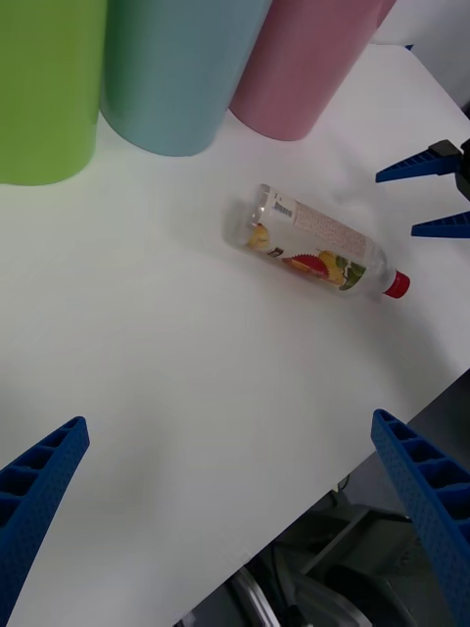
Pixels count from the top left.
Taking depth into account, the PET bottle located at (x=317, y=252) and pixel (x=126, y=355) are 222 mm apart.
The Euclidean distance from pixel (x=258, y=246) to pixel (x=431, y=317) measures 264 mm.
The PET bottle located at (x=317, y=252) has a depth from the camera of 410 mm.
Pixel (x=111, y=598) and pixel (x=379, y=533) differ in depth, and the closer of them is pixel (x=111, y=598).
